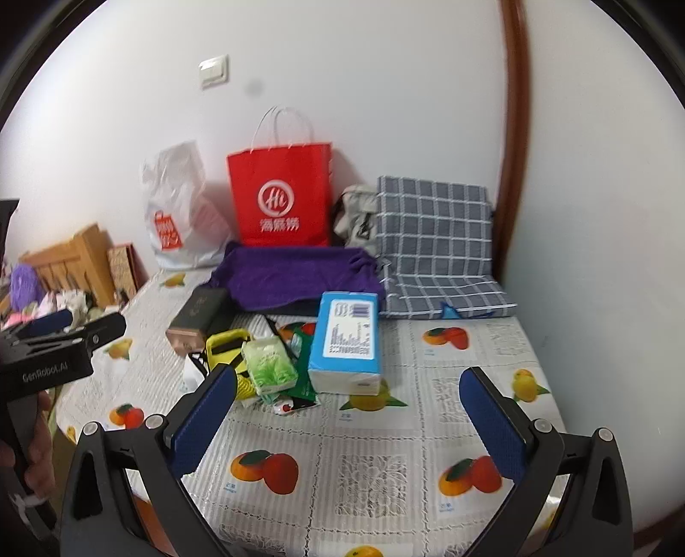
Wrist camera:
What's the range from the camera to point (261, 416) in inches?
It's about 12.0 inches away.

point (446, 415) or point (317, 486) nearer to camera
The nearer one is point (317, 486).

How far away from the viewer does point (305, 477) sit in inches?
That's 9.6 inches.

